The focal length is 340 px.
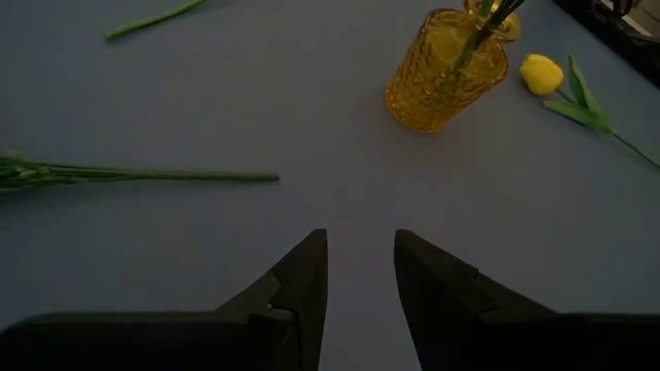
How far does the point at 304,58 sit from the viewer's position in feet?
0.960

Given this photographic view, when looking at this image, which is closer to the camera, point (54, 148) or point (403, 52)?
point (54, 148)

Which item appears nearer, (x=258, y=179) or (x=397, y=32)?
(x=258, y=179)

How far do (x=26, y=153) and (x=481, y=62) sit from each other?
291 millimetres

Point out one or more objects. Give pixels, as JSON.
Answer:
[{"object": "yellow glass vase", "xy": [446, 66]}]

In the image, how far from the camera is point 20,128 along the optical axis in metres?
0.190

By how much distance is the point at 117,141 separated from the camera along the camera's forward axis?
0.676 feet

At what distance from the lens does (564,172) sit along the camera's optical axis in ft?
1.154

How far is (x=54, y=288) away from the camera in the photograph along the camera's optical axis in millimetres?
165

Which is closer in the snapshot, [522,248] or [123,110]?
[123,110]

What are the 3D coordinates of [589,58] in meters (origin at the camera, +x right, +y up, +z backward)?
(0.386, 0.197, -0.496)

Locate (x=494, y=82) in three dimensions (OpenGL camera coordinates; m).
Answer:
(0.121, 0.080, -0.247)

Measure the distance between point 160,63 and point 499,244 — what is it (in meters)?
0.301

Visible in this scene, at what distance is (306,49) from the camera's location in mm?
297

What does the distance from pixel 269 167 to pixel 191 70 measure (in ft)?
0.314

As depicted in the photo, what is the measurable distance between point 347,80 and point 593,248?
283mm

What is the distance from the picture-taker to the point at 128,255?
0.182m

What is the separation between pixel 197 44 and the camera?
0.849ft
